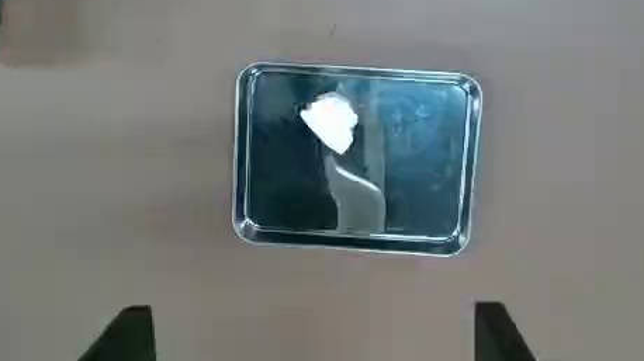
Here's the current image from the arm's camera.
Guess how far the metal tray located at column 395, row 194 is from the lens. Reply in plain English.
Relative to the camera, the metal tray located at column 395, row 194 sits at a depth of 61 cm.

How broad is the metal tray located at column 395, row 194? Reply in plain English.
Measured across, the metal tray located at column 395, row 194 comes to 27 cm.

